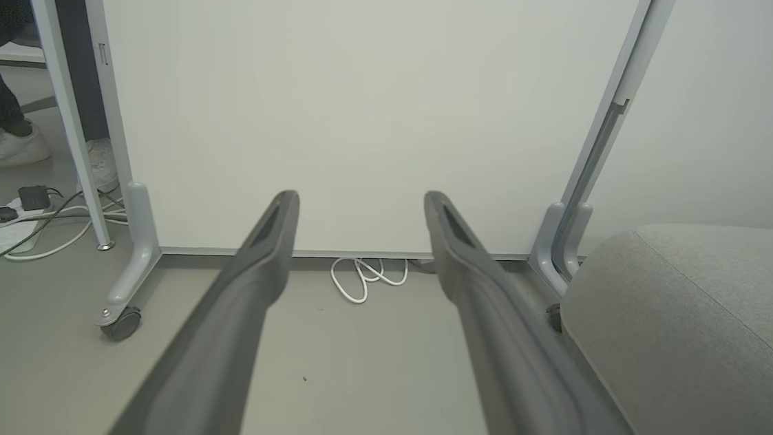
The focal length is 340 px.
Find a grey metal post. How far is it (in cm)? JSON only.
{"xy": [568, 213], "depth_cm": 85.1}
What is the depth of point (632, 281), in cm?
50.6
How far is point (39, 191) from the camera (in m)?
0.911
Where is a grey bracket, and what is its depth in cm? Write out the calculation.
Location: (146, 248)
Edge pixels: (122, 310), (148, 194)
Apparent size = √((148 − 122)² + (310 − 194)²) = 119 px
True size ≈ 23.3 cm
Distance = focal length × true size / apparent size = 340 × 23.3 / 119 = 66.6 cm
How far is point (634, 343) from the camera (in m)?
0.481
